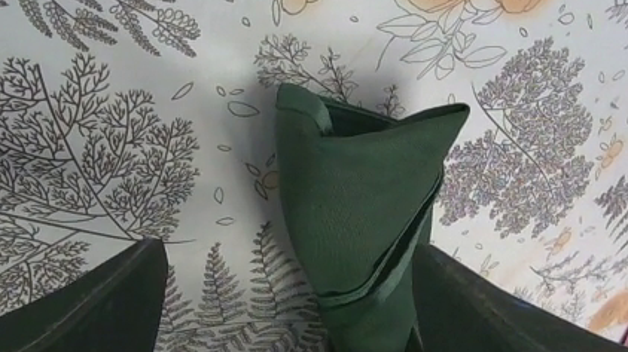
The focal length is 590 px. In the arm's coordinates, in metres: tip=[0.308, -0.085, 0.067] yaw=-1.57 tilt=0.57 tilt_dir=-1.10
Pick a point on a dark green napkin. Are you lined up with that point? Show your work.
Dark green napkin: pixel (360, 171)
Spot straight below the gripper: (210, 160)
Offset right in the image: about 0.040 m
Offset up in the image: about -0.002 m
Image right, in the arm's axes = (cos(yaw), sin(yaw)) = (cos(-1.57), sin(-1.57)) = (0.001, -1.000)
Image up, in the arm's axes = (-sin(yaw), cos(yaw)) = (1.000, 0.001)
Move = offset right * image right + offset up * image up = 0.040 * (0.001, -1.000) + (-0.002) * (1.000, 0.001) = (-0.002, -0.040) m
New position = tip + move = (0.308, -0.085) + (-0.002, -0.040) = (0.306, -0.125) m
Distance to move = sqrt((-0.002)^2 + (-0.040)^2) = 0.040 m
Lined up (within 0.02 m)? 0.040 >= 0.02, so no
